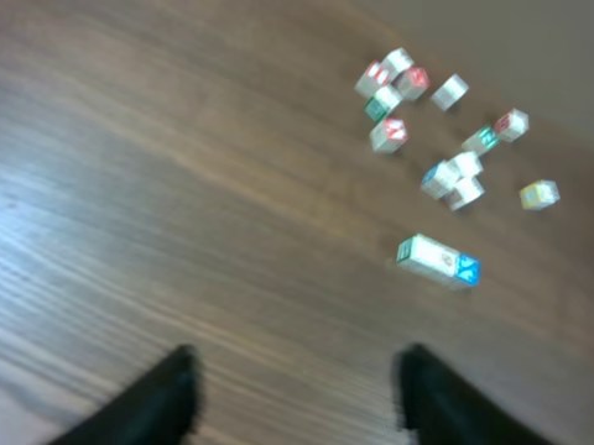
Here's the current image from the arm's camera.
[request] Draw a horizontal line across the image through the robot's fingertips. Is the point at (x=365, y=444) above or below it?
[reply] below
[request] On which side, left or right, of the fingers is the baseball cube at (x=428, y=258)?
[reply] right
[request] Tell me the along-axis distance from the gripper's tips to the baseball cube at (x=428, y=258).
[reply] 314 millimetres
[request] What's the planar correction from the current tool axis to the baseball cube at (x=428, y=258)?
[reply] right by 139 millimetres, down by 160 millimetres
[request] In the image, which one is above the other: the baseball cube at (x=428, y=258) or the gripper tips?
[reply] the baseball cube at (x=428, y=258)
